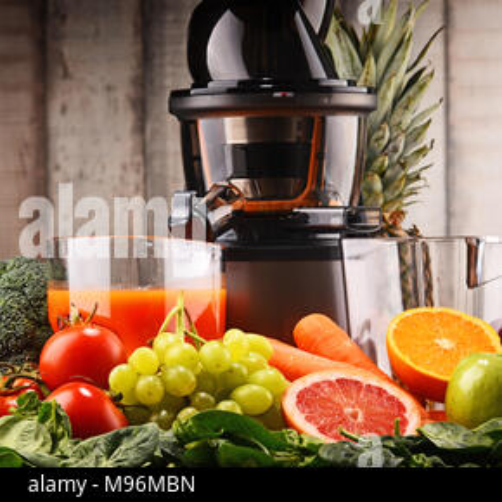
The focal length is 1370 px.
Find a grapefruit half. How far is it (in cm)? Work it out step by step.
Position in the image: (348, 405)
Edges: (283, 400), (421, 411)
Span in pixels = sqrt((421 - 283)^2 + (411 - 400)^2) = 138 px
Physical span ≈ 9.1 cm
Distance = focal length * physical span / span in pixels = 1370 * 9.1 / 138 = 90.3 cm
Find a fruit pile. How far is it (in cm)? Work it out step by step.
Position in the image: (198, 376)
Edges: (109, 378), (281, 374)
Span in pixels = sqrt((281 - 109)^2 + (378 - 374)^2) = 172 px
Physical span ≈ 11.3 cm
Distance = focal length * physical span / span in pixels = 1370 * 11.3 / 172 = 90.0 cm
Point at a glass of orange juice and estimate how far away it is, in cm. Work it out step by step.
Position in the image: (137, 284)
Edges: (51, 279), (225, 291)
Span in pixels = sqrt((225 - 51)^2 + (291 - 279)^2) = 174 px
Physical span ≈ 13.3 cm
Distance = focal length * physical span / span in pixels = 1370 * 13.3 / 174 = 104.7 cm
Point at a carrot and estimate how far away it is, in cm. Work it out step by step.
Position in the image: (333, 343)
Edges: (296, 324), (390, 378)
Span in pixels = sqrt((390 - 296)^2 + (378 - 324)^2) = 108 px
Physical span ≈ 8.3 cm
Distance = focal length * physical span / span in pixels = 1370 * 8.3 / 108 = 105.3 cm
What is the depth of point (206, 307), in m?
1.045
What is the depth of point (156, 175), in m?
1.459
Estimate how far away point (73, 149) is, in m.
1.454
